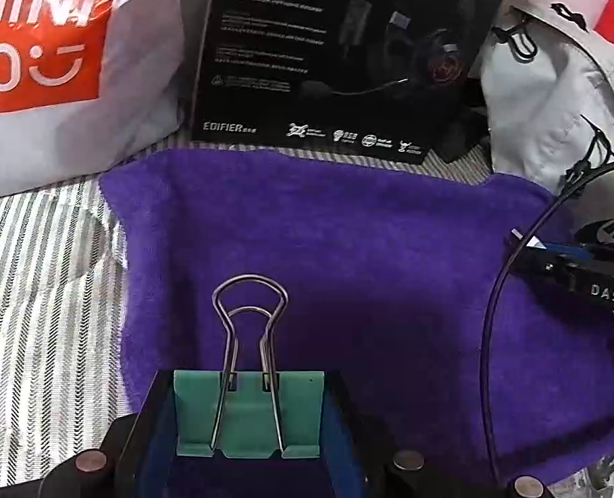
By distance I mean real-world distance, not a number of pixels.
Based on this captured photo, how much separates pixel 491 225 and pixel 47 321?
31.5 centimetres

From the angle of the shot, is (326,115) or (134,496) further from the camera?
(326,115)

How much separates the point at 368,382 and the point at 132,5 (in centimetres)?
21.2

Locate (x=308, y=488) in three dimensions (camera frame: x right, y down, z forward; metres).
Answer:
(0.003, 0.103, 0.157)

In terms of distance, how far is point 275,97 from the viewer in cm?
28.4

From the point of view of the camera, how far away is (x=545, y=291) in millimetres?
299

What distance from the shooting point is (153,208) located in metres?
0.20

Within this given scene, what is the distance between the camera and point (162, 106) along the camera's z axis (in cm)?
26.3

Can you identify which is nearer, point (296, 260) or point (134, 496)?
point (134, 496)

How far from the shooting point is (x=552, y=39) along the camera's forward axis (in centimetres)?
28.3

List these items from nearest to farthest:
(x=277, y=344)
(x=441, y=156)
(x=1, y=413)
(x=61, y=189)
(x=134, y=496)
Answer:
(x=134, y=496)
(x=1, y=413)
(x=277, y=344)
(x=61, y=189)
(x=441, y=156)

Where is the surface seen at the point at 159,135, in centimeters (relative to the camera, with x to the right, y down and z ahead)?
(-10.4, -8.3, 27.6)

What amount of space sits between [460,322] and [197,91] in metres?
0.23

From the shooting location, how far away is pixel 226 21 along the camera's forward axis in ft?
0.76

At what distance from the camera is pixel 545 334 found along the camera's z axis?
0.876 feet

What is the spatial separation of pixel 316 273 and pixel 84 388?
140 millimetres

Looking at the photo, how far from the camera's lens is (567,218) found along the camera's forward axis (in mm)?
319

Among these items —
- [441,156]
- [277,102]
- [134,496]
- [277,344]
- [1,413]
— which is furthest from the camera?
[441,156]

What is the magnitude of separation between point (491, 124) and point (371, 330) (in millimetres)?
278

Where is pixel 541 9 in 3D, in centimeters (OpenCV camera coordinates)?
(21.8, -21.5, 28.4)

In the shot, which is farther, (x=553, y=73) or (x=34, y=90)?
(x=553, y=73)

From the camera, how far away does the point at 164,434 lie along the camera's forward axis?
8.6 centimetres

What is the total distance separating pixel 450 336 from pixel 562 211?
7.31 inches
